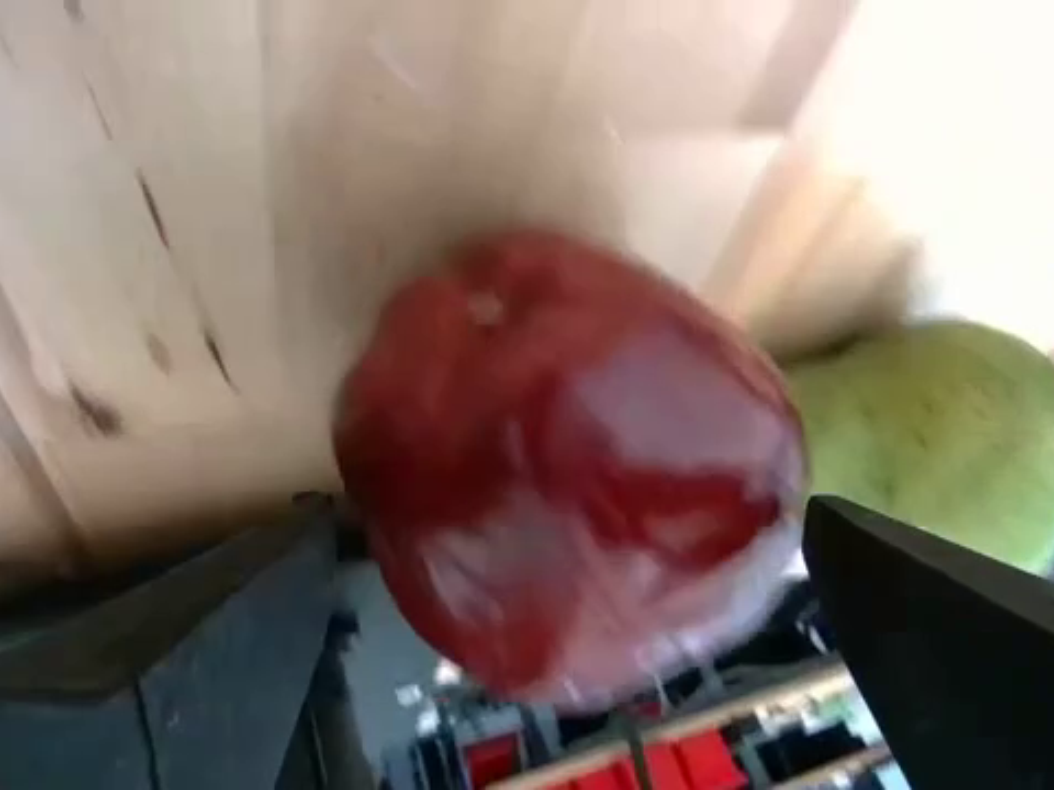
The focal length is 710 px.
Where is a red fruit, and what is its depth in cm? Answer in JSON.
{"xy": [572, 437], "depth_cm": 9.4}
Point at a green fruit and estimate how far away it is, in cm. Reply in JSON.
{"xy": [943, 409], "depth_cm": 17.3}
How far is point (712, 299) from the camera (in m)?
0.169
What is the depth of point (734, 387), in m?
0.100
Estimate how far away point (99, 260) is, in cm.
10.6
